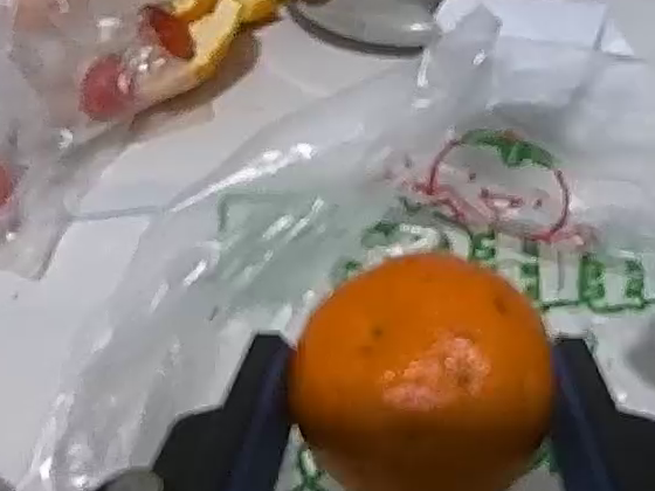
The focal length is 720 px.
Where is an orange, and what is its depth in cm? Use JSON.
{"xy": [421, 380], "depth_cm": 10.2}
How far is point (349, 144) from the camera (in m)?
0.229
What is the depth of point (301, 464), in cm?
19.7
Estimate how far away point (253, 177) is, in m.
0.226
